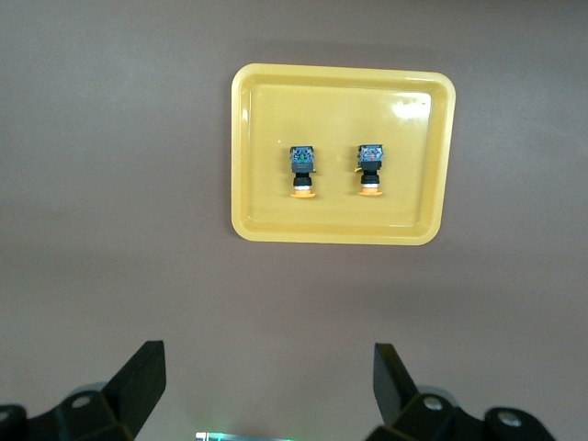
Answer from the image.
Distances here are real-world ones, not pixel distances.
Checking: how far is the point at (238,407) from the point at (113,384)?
approx. 613 mm
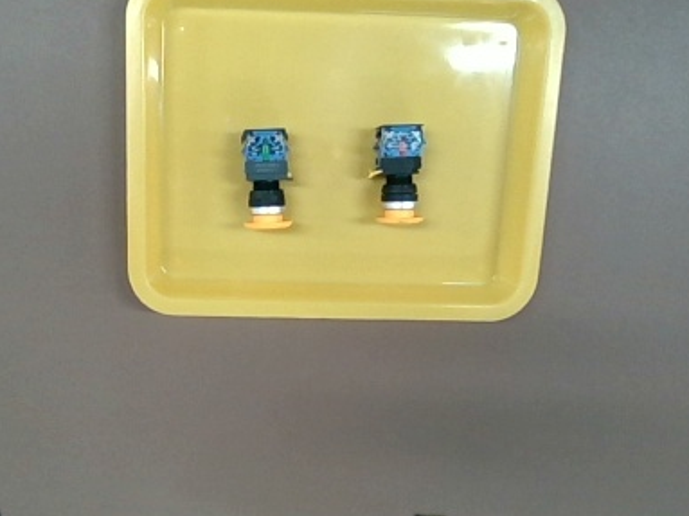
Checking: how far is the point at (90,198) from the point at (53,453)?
approx. 229 mm
